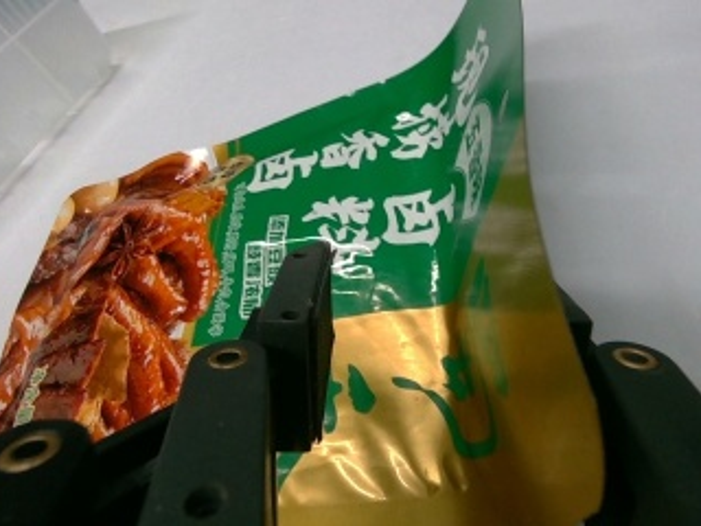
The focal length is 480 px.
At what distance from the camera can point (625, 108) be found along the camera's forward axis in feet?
0.482

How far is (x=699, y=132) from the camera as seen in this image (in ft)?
0.432

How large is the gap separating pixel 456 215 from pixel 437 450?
58 mm

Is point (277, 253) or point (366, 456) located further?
point (277, 253)

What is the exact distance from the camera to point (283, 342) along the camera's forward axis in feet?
0.253

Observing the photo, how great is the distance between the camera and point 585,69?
0.163m

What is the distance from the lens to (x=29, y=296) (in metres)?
0.191

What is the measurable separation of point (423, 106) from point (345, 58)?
0.080 m

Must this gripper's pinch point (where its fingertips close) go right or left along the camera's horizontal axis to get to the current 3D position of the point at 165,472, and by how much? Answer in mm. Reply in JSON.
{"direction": "left", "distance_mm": 32}

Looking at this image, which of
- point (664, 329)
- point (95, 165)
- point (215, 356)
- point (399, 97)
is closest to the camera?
point (215, 356)

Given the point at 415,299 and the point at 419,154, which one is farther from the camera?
the point at 419,154

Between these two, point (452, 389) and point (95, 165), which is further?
point (95, 165)

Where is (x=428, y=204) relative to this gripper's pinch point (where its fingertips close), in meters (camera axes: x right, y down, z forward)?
(0.012, -0.024, 0.029)

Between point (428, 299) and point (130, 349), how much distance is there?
92 millimetres

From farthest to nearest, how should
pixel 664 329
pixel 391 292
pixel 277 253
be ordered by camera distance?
pixel 277 253 → pixel 391 292 → pixel 664 329

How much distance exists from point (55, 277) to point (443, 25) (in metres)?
0.195

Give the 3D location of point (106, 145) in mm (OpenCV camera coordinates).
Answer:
(-137, -66, 270)

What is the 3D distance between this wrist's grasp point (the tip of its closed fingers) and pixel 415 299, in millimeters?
15

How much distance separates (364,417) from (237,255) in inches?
2.74

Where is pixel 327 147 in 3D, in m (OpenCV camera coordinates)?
(-0.008, -0.042, 0.173)

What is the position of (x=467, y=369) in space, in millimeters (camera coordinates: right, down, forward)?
(25, 23, 103)

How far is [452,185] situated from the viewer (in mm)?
139

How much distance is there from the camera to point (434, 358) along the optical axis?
115mm

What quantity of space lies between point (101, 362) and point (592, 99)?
177 mm

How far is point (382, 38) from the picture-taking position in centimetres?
22.4

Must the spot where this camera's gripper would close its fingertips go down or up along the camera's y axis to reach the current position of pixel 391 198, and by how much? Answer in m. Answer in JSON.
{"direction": "up", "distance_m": 0.026}

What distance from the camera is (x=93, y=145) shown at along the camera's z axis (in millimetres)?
276
